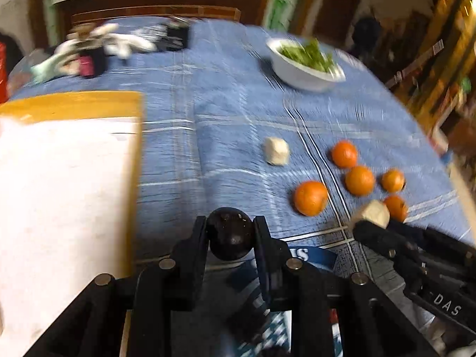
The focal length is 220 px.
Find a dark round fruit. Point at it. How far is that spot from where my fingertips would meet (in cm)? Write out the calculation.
Where the fingertips would meet: pixel (230, 222), depth ~ 13.1 cm
Dark round fruit: pixel (228, 226), depth ~ 10.7 cm
Forward = object depth - fingertip depth = 10.7 - 13.1 = -2.4 cm
Right of the fingertips ~ -0.1 cm
Down from the fingertips ~ -0.4 cm
Distance = sqrt(forward**2 + right**2 + down**2) = sqrt((-2.4)**2 + (-0.1)**2 + (-0.4)**2) = 2.4 cm
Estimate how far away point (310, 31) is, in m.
3.569
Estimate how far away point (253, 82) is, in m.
0.324
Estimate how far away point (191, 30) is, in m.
0.353
